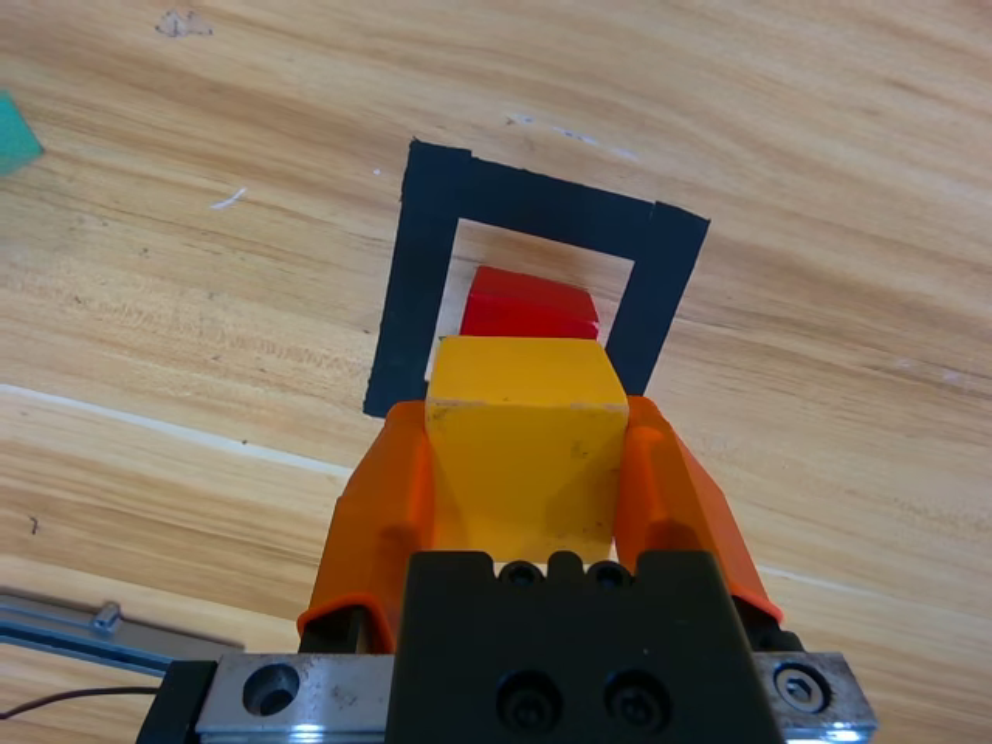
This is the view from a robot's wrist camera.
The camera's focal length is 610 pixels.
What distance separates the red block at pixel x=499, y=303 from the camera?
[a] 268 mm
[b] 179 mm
[b] 179 mm
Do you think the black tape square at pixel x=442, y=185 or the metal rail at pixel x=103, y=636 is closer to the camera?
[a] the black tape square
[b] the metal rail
[a] the black tape square
